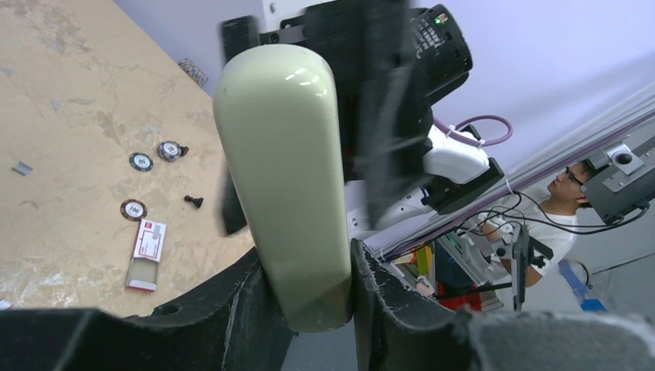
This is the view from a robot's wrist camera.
> Along the viewing direction, how far away is the spot at pixel <56, 239>?
A) 0.309 m B) 0.439 m
B) 0.439 m
> Are the camera and the spot at pixel <592, 112> more than 0.4 m apart?
A) No B) Yes
B) Yes
> Which is closer to the camera if you compare the spot at pixel <185, 17> and the stapler near <293, 170>?
A) the stapler near <293, 170> B) the spot at pixel <185, 17>
A) the stapler near <293, 170>
> What depth would a depth sensor at the camera report for the spot at pixel <593, 265>?
A) 2.686 m B) 1.338 m
A) 2.686 m
> Work out how far the spot at pixel <327, 149> is from the camera's viewpoint.
A) 0.156 m B) 0.079 m
B) 0.079 m
> Camera-to-spot at pixel <322, 107> range?
A) 0.073 m B) 0.159 m C) 0.108 m D) 0.050 m
A) 0.073 m
> Is the separation between the spot at pixel <297, 151> and the camera under 0.05 m?
A) No B) Yes
A) No
